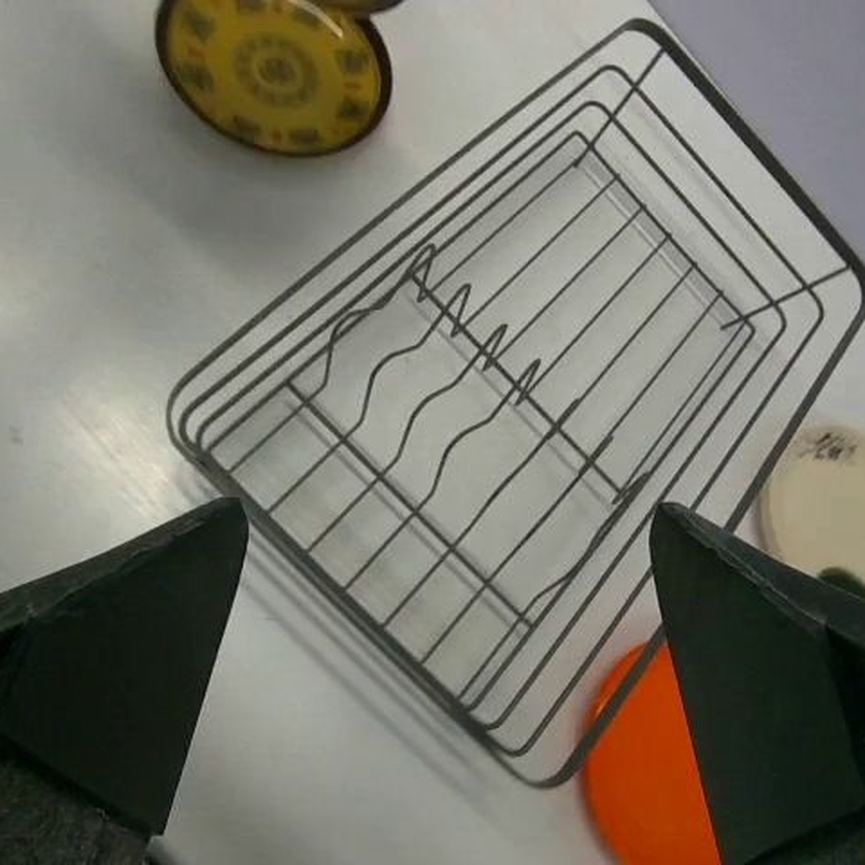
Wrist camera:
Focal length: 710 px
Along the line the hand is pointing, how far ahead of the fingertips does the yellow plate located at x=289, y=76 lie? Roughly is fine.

398 millimeters

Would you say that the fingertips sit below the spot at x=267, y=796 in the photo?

No

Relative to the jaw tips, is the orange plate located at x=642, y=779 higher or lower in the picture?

Lower

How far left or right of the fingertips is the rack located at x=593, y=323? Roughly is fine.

Right 92 millimeters

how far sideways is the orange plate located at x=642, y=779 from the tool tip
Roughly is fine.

Right 113 millimeters

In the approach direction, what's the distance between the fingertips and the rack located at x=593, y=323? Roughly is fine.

310 millimeters

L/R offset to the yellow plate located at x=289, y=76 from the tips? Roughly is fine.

Left 119 millimeters

